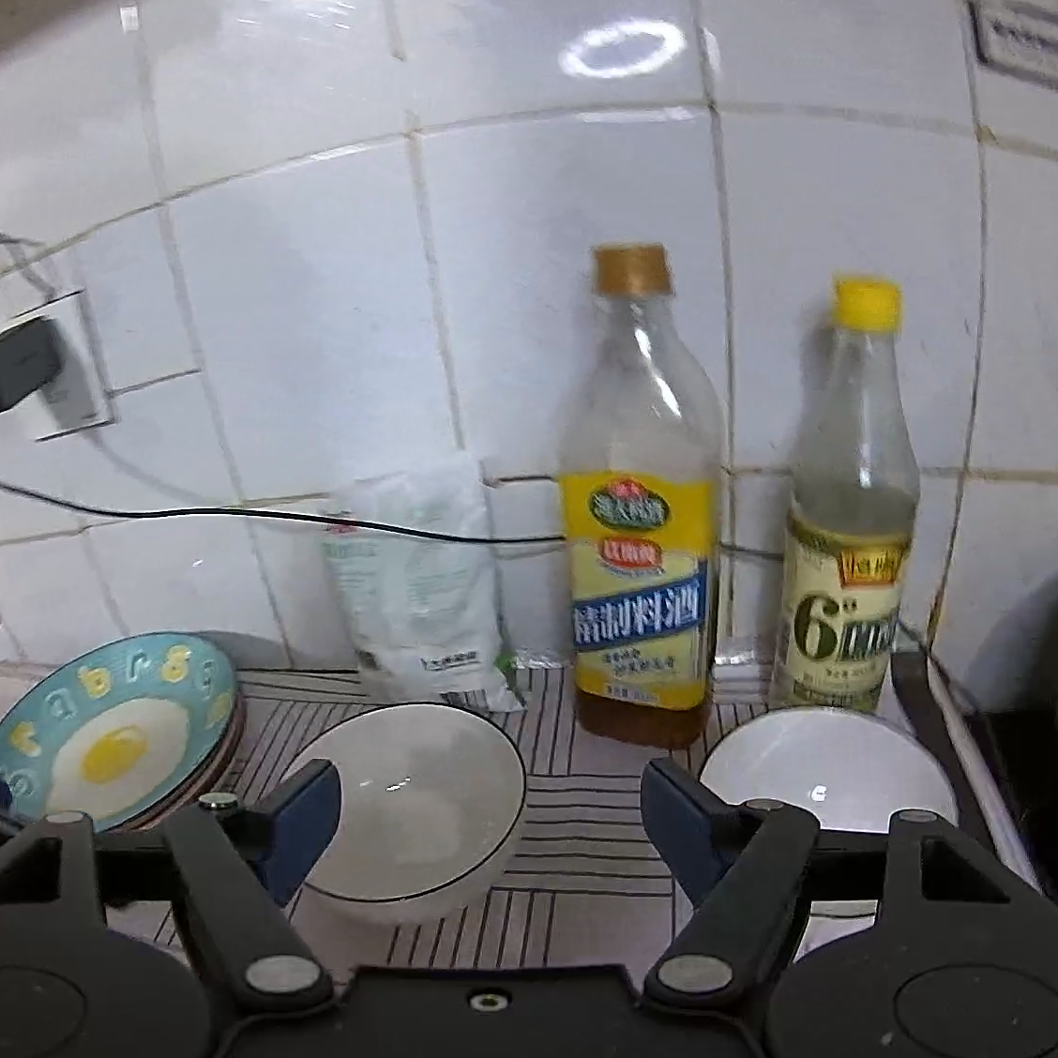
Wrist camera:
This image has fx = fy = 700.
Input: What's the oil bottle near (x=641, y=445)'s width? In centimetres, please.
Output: 7.5 cm
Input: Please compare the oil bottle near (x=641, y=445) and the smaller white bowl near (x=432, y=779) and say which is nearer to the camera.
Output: the oil bottle
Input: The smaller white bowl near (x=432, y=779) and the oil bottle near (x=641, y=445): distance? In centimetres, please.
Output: 20.3 cm
